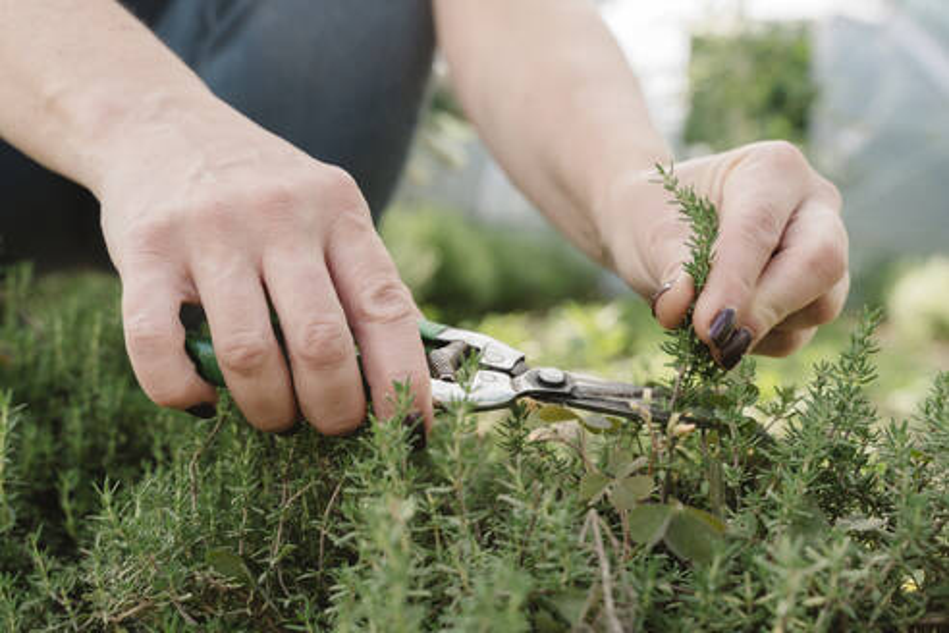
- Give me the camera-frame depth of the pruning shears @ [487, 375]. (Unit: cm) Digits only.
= 45.2
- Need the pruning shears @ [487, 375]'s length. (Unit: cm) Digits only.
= 17.5
